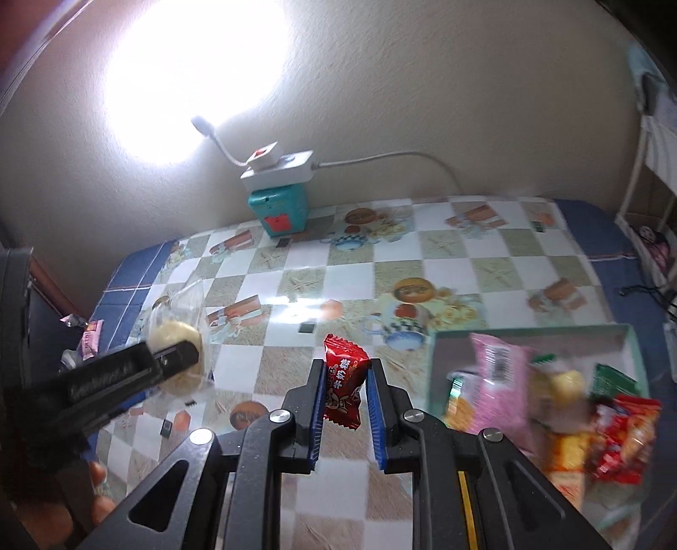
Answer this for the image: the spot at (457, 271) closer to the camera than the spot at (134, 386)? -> no
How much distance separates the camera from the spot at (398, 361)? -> 0.264 metres
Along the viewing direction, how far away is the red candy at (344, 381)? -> 0.112 metres
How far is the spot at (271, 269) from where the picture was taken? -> 0.388 metres
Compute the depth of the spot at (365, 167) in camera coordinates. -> 0.394 metres
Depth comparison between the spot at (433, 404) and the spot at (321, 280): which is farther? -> the spot at (321, 280)
